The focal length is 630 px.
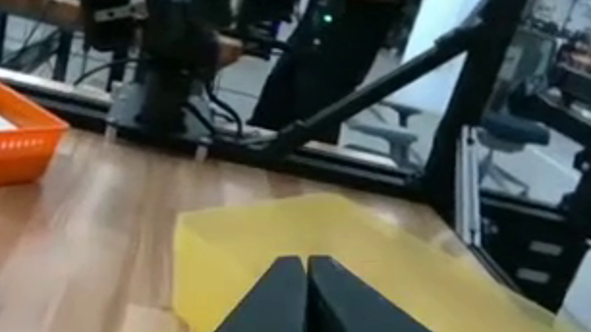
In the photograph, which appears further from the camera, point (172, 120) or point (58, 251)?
point (172, 120)

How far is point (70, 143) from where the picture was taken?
67.5cm

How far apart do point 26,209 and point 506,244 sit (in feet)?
2.060

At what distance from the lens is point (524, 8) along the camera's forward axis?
75.4 cm

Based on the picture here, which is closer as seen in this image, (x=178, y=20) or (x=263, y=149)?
(x=178, y=20)

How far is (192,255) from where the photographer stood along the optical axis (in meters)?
0.397

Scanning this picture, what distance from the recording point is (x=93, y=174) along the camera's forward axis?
62.0 cm

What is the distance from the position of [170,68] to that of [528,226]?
0.519m

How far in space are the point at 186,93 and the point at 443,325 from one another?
1.345 ft

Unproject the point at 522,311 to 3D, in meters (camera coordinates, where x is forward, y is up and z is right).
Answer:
(0.451, -0.104, 0.161)

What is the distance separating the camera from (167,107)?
29.20 inches

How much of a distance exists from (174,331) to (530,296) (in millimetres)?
635

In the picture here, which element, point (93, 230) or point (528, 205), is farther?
point (528, 205)

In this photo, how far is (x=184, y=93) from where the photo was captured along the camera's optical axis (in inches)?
29.21

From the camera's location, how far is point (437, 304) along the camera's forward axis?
1.622 ft

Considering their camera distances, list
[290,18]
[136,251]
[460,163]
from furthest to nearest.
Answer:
[460,163]
[290,18]
[136,251]

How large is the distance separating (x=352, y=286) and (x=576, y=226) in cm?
87.9

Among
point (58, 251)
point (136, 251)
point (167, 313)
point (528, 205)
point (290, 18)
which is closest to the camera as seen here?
point (167, 313)

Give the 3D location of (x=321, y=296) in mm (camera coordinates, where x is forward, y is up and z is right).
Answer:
(88, -18, 4)

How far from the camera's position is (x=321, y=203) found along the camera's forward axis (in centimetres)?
53.6

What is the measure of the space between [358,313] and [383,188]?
0.748 m

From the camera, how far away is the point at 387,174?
86.1cm

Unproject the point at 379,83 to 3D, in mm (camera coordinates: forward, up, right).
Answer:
(771, 99, 101)
